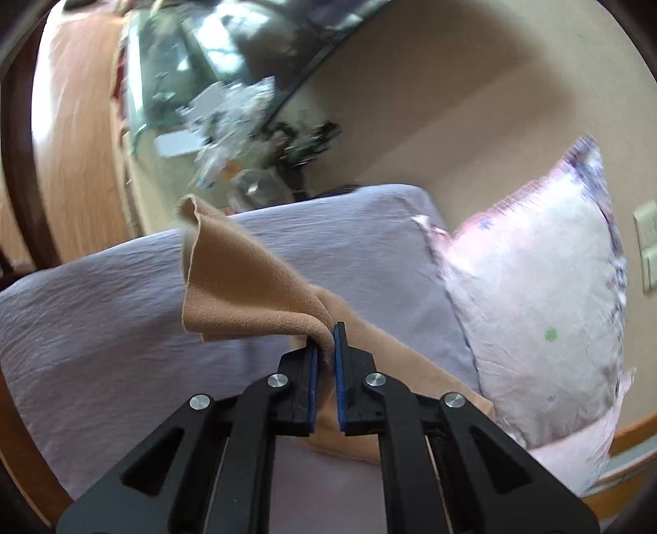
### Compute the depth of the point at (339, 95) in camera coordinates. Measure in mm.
500

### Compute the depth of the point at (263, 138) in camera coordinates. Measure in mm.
507

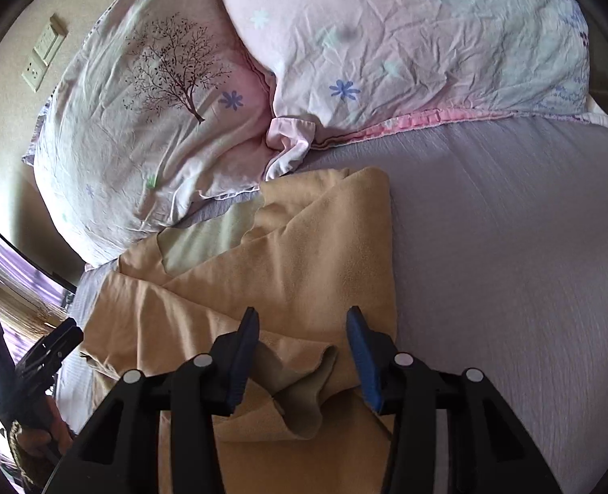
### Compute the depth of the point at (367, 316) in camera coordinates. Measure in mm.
125

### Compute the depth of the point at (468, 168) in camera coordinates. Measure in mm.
170

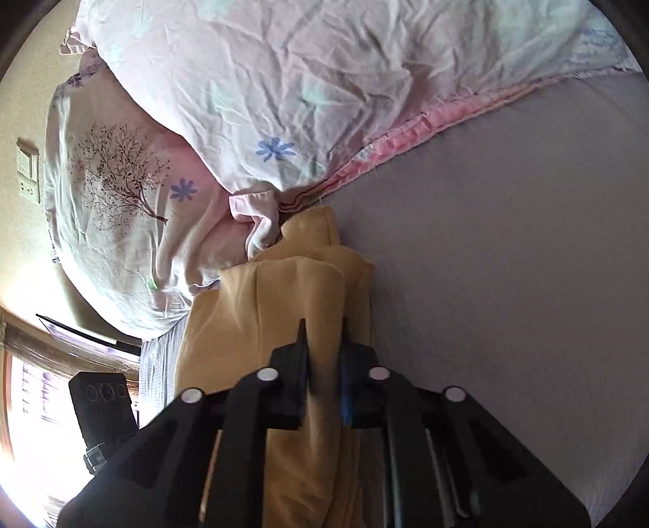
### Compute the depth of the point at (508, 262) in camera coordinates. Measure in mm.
96

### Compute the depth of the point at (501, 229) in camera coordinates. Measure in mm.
103

